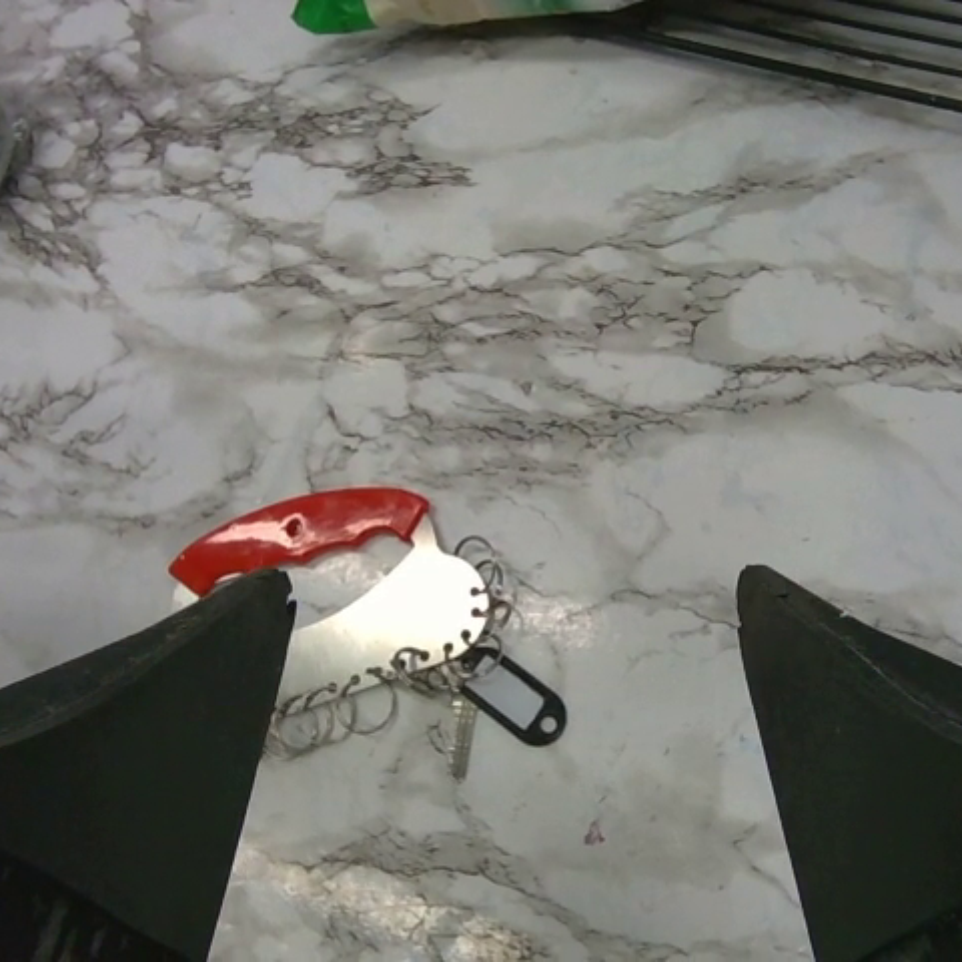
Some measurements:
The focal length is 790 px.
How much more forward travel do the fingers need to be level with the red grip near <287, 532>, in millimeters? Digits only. 124
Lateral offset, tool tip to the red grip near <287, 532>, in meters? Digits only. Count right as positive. -0.102
